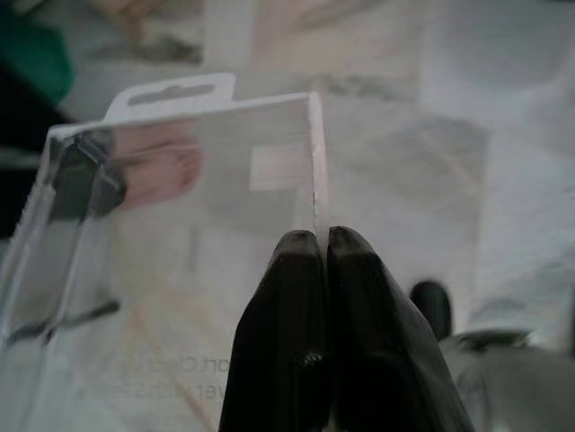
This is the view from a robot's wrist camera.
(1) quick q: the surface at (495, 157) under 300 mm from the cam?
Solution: no
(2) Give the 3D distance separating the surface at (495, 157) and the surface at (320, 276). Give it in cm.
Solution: Approximately 67.9 cm.
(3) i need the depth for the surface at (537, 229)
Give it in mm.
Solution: Looks like 611 mm.
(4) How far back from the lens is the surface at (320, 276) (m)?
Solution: It's 0.069 m away.
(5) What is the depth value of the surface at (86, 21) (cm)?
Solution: The camera is 85.5 cm from the surface at (86, 21).
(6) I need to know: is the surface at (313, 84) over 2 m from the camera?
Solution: no
